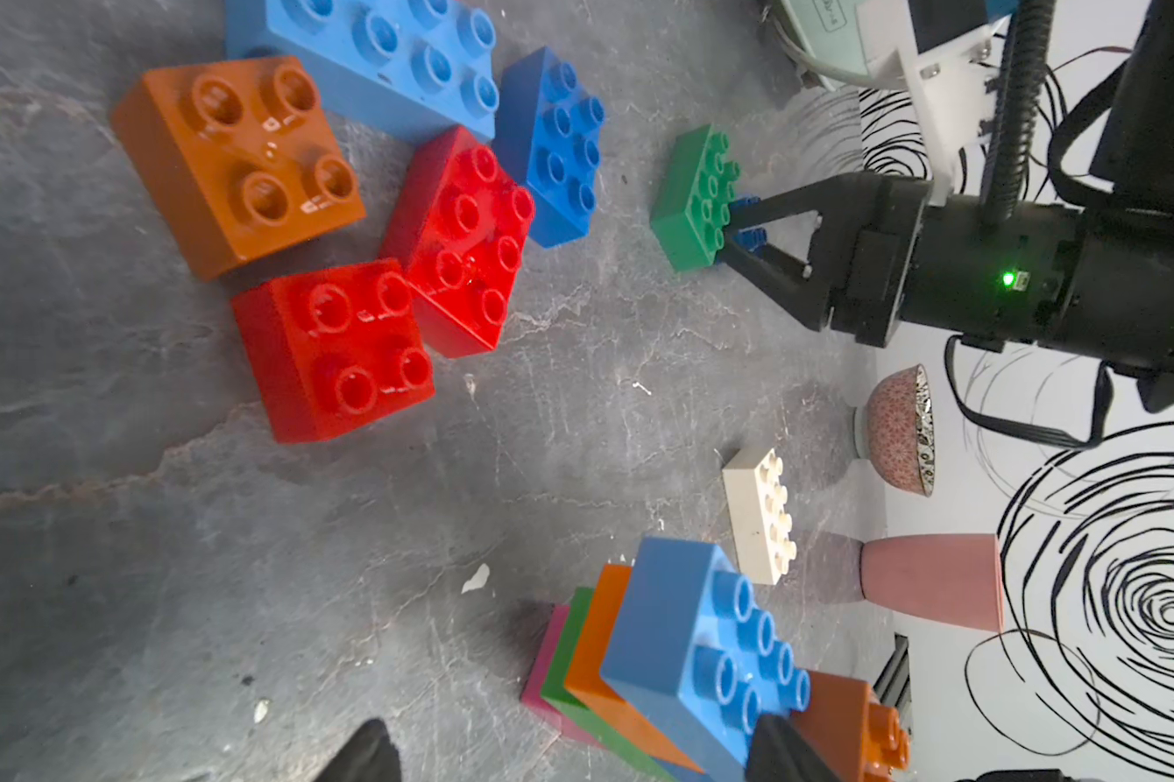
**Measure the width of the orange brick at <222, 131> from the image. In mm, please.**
36 mm

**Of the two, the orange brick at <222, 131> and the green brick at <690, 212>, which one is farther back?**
Looks like the green brick.

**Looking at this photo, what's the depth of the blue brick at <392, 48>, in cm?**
13.5 cm.

